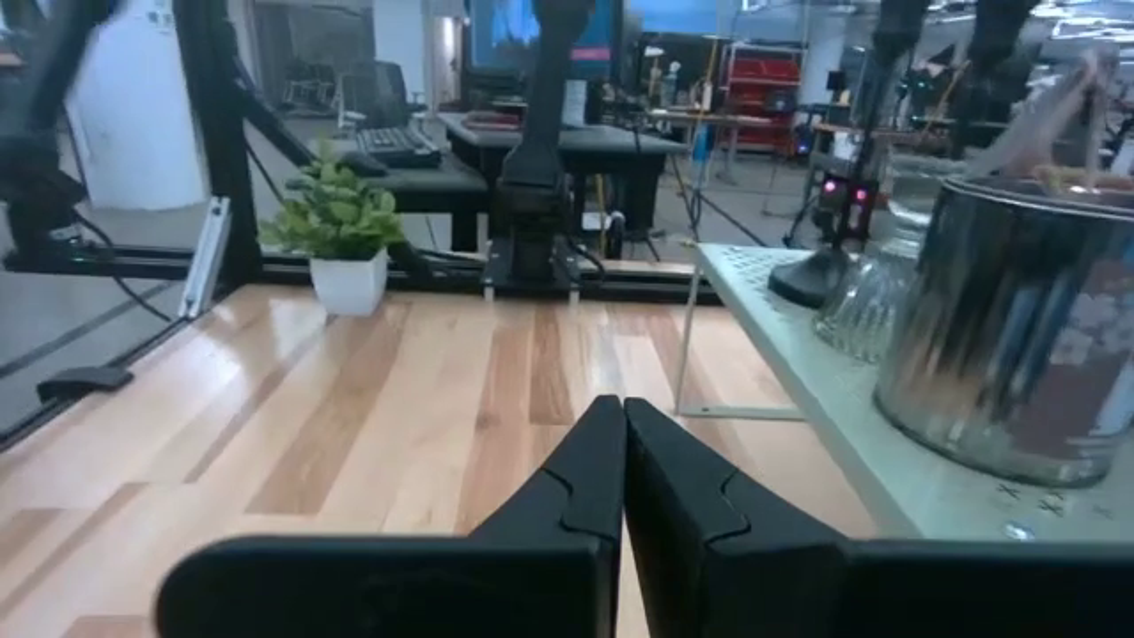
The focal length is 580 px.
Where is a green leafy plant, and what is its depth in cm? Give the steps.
Location: (337, 222)
Opposite edges: (288, 185), (374, 256)
Span in the image = sqrt((374 - 288)^2 + (256 - 185)^2) = 112 px
Real span: about 11.8 cm
Distance = focal length * real span / span in the image = 580 * 11.8 / 112 = 61.1 cm
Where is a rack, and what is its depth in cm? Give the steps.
Location: (766, 68)
Opposite edges: (754, 149), (766, 45)
Span in the image = sqrt((766 - 754)^2 + (149 - 45)^2) = 105 px
Real span: about 67.3 cm
Distance = focal length * real span / span in the image = 580 * 67.3 / 105 = 371.8 cm
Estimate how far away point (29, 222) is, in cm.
66.6
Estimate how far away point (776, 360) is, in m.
0.271
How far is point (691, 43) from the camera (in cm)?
376.7
